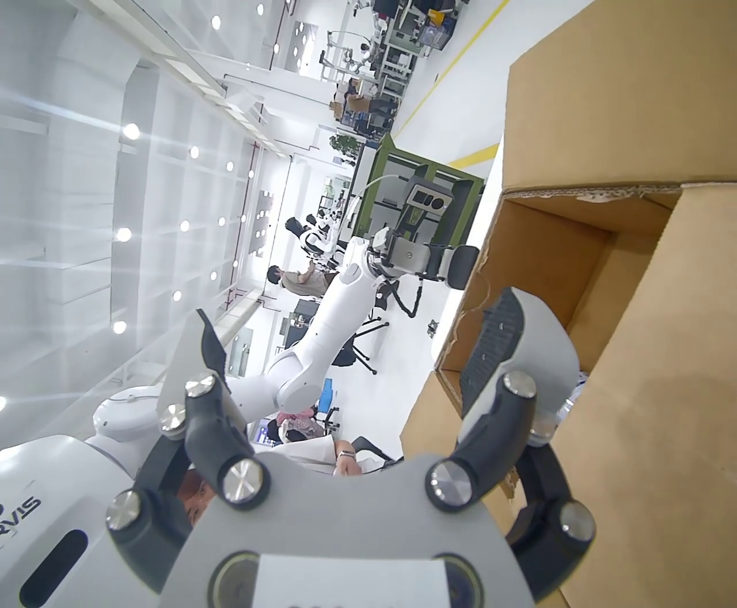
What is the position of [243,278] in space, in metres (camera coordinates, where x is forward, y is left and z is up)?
(6.790, 2.876, 0.325)

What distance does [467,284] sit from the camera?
0.328m

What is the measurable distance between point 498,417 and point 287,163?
24.244ft

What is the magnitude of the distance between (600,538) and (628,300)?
0.252 metres

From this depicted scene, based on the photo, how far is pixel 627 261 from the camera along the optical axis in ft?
0.927

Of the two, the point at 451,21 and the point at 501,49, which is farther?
the point at 451,21

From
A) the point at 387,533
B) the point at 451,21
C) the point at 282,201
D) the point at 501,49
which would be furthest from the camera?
the point at 282,201

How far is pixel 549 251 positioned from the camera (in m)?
0.318

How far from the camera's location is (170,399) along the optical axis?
0.264 feet

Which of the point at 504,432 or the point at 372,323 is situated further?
the point at 372,323

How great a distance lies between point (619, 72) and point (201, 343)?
0.271m

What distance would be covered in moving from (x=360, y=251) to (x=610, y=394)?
0.386 metres

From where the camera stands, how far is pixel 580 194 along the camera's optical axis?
20.4cm

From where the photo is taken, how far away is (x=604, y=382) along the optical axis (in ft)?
0.486

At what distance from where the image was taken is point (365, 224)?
70.59 inches

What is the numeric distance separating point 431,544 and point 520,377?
46mm

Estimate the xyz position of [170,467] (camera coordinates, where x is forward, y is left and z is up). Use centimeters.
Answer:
(7.0, 5.0, -4.7)

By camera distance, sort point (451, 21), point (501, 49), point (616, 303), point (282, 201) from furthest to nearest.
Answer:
1. point (282, 201)
2. point (451, 21)
3. point (501, 49)
4. point (616, 303)

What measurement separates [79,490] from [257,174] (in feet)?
24.239

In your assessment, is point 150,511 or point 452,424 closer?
point 150,511

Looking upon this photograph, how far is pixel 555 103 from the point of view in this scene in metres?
0.204

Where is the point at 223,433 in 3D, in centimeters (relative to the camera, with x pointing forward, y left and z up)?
(6.7, 3.4, -3.5)

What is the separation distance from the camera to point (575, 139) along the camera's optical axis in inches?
7.50
